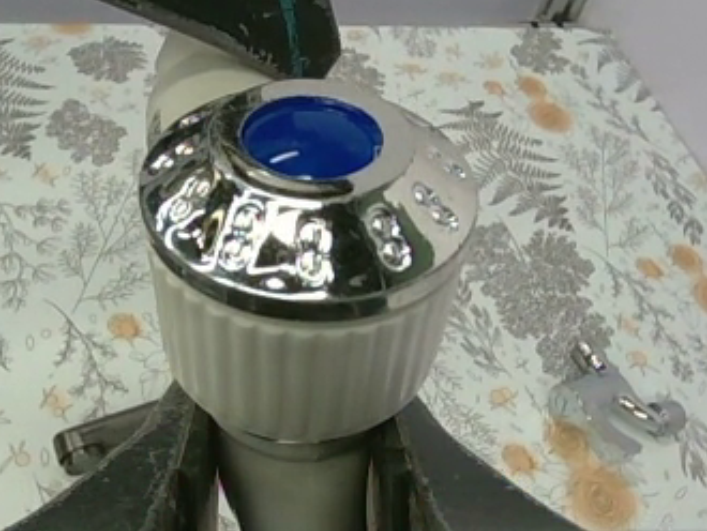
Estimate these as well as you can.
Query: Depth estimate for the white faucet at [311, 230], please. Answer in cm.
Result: 8.6 cm.
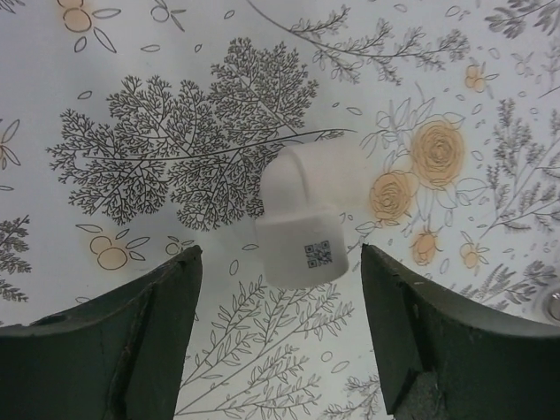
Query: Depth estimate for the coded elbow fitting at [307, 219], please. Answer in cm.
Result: 13.7 cm.
